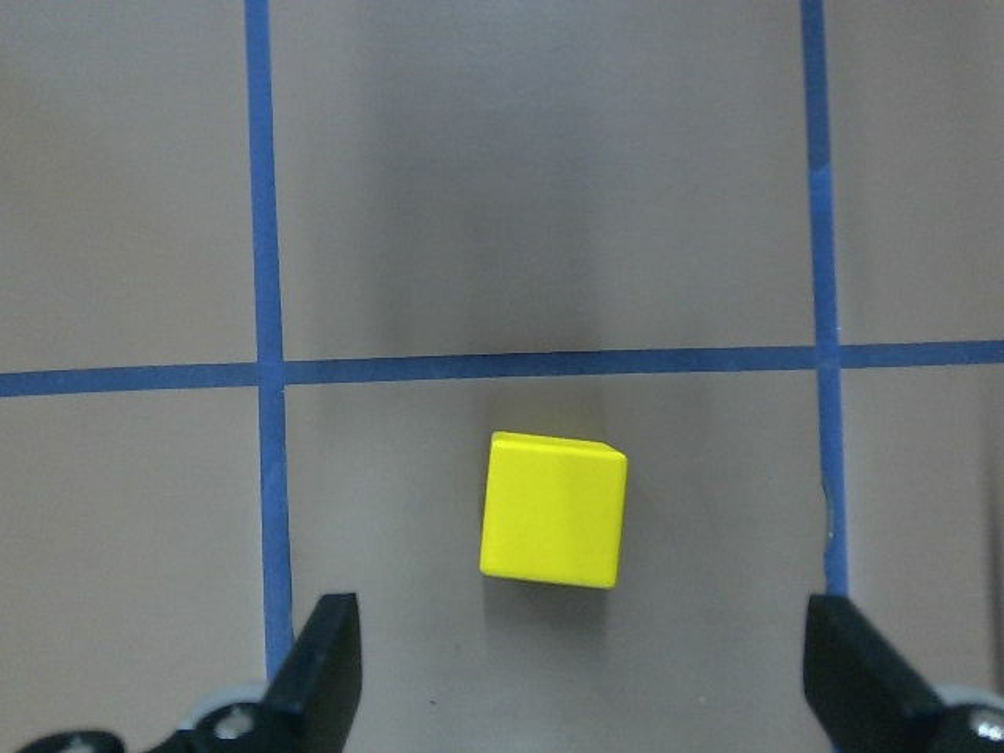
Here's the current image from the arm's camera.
The yellow block at x=556, y=490 — how wide is it in reality in m? Leave out the unit. 0.052
Checking: how far is the yellow block at x=556, y=490 from my camera right now in m? Leave out the unit. 0.276
